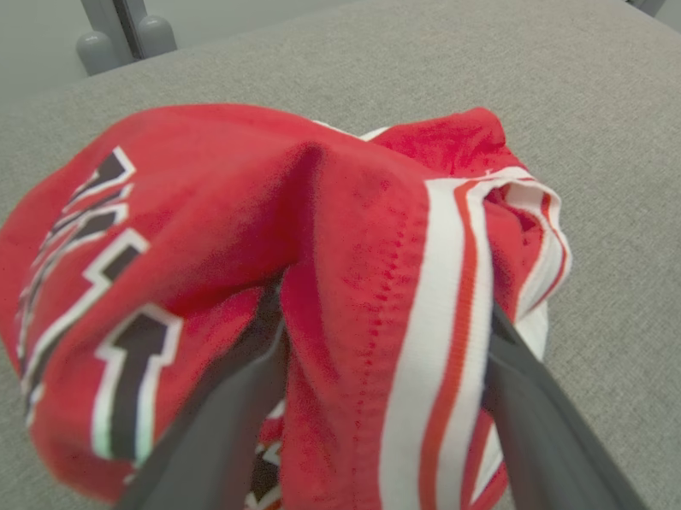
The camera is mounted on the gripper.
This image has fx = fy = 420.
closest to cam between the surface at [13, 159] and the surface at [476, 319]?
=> the surface at [476, 319]
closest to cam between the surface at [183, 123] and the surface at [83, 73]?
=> the surface at [183, 123]
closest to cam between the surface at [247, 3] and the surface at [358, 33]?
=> the surface at [358, 33]
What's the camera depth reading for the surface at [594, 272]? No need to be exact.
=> 199 mm
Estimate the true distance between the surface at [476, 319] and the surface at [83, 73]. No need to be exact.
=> 603 mm
